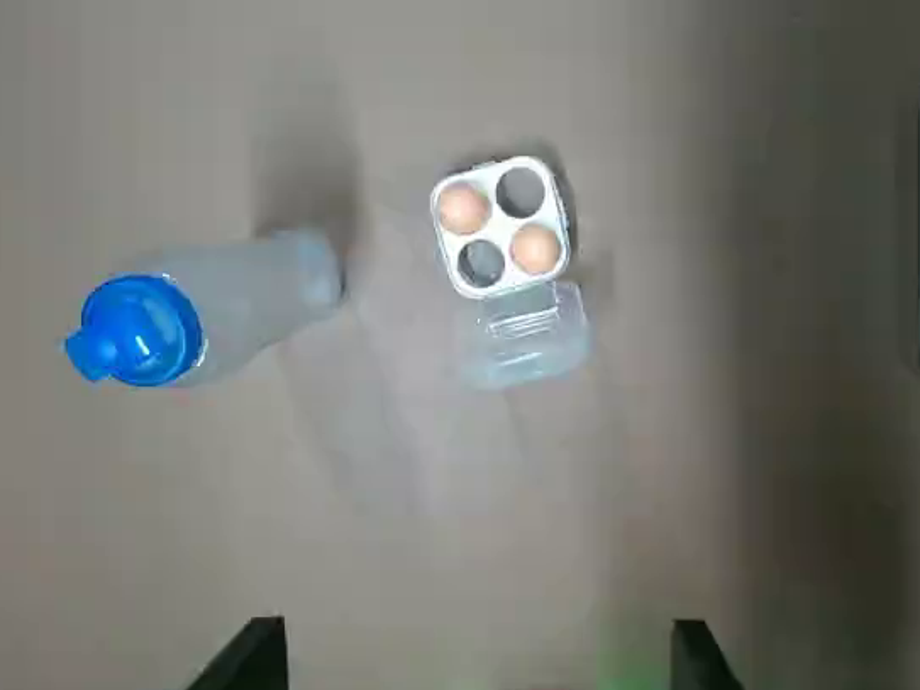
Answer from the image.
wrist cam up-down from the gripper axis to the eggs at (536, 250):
14cm up
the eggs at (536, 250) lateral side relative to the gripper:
right
